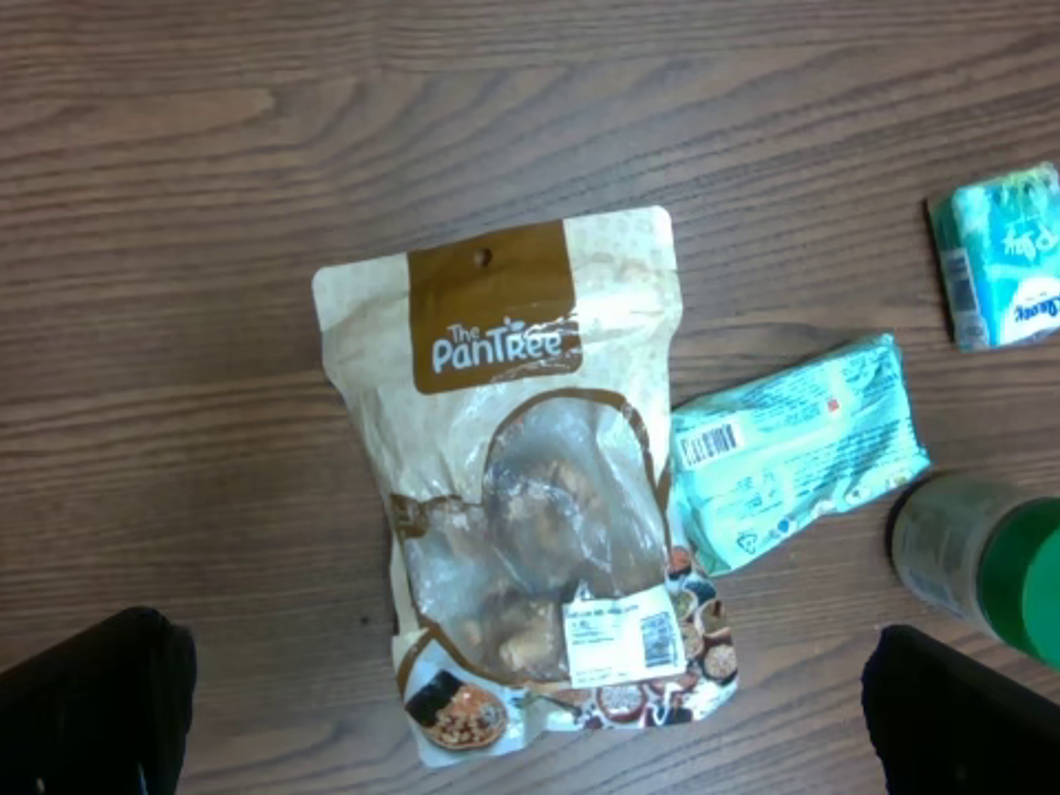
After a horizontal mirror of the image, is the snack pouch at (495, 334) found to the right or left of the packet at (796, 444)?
right

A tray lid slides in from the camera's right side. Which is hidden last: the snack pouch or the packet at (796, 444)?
the snack pouch

